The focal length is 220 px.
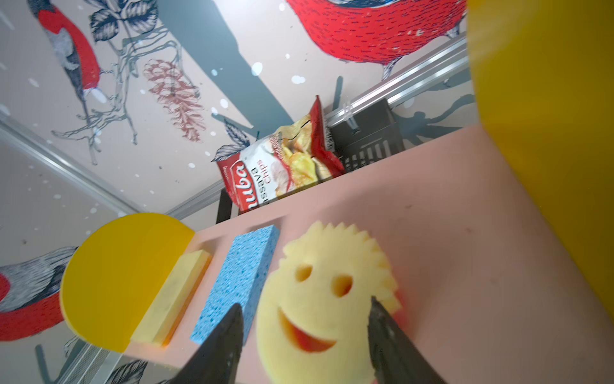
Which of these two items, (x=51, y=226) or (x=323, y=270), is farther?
(x=51, y=226)

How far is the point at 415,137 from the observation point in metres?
0.421

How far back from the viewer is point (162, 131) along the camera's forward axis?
510 millimetres

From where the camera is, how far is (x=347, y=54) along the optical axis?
1.142 ft

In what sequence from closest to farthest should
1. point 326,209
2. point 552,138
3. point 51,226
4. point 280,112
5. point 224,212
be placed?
point 552,138 < point 326,209 < point 280,112 < point 224,212 < point 51,226

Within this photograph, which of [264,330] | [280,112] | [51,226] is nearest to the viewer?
[264,330]

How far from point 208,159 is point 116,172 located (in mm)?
312

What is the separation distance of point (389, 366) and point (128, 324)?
41.4 cm

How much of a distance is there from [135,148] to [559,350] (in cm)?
73.8

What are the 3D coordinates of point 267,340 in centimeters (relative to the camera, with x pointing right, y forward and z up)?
(-2.4, 13.5, -8.8)

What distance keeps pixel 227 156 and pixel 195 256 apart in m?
0.269

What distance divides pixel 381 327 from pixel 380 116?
1.041 ft

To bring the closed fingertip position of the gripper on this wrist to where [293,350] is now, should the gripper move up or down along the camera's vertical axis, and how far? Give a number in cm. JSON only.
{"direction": "down", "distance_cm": 3.5}

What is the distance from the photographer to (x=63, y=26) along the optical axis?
390mm

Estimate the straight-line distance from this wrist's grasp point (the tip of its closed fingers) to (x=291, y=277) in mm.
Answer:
62

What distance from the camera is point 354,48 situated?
340 millimetres

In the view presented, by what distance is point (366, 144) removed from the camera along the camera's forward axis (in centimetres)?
37.5

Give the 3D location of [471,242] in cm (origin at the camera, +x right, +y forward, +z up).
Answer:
(10.9, 14.1, -3.2)

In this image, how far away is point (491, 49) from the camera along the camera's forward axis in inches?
4.81

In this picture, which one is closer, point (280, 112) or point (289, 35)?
point (289, 35)

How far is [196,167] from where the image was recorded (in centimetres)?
57.0

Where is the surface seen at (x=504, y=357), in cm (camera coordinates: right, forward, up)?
(9.5, 10.2, -7.5)

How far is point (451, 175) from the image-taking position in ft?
0.591

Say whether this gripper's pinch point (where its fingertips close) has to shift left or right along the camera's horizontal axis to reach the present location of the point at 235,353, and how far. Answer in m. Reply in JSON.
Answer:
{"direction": "left", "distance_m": 0.028}

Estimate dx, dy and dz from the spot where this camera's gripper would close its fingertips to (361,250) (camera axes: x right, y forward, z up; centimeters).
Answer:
(3.6, 4.4, 1.4)

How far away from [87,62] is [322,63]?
468 mm

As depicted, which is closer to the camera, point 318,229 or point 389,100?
point 318,229
